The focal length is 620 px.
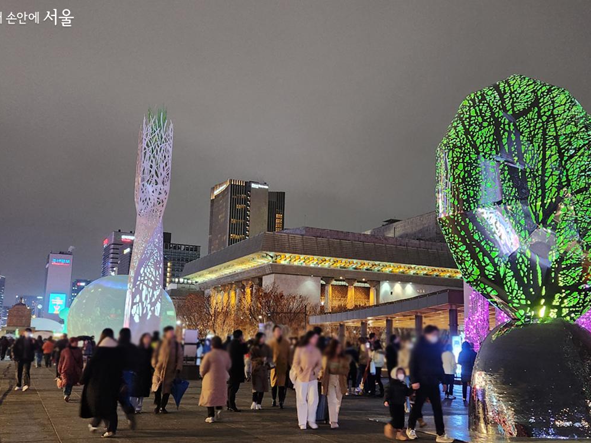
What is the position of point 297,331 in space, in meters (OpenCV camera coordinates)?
(0.03, 1.76, 9.89)

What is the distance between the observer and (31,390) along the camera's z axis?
17819mm

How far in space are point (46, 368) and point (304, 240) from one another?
4816 cm

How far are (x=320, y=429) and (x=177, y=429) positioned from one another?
2416mm

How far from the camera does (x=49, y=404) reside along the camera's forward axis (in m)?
14.0

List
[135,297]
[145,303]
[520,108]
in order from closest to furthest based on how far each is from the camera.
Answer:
[520,108] → [145,303] → [135,297]

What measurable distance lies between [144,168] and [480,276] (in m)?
9.87

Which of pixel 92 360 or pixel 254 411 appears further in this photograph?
pixel 254 411

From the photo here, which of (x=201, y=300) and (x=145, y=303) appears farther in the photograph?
(x=201, y=300)

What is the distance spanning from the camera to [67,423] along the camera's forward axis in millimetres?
10822

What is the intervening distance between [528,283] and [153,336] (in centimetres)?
585

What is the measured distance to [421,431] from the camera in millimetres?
10272

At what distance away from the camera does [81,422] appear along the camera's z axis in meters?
11.0

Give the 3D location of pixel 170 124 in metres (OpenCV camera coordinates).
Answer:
(-3.17, -2.45, 15.71)

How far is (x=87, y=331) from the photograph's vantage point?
12509 millimetres

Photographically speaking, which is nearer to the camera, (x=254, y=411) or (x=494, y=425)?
(x=494, y=425)

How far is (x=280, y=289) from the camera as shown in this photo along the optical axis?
7565cm

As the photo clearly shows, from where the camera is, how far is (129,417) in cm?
896

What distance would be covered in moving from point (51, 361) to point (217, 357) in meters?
12.1

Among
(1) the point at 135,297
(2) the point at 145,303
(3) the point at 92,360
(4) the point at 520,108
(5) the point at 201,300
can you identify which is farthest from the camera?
(5) the point at 201,300

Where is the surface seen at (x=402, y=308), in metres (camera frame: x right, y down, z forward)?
(6.26, 5.08, 35.99)

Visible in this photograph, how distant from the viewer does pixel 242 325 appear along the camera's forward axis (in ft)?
208

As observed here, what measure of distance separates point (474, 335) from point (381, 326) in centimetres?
2583
